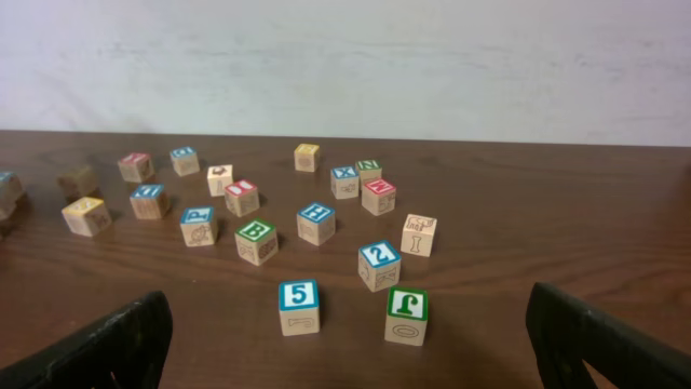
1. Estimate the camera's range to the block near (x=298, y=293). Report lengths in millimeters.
277 mm
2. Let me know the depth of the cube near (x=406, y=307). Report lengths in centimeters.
26.5 cm
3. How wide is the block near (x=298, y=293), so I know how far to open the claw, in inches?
1.2 in
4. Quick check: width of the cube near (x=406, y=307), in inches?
1.2 in
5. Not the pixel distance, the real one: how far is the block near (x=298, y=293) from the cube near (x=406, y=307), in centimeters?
8.4 cm
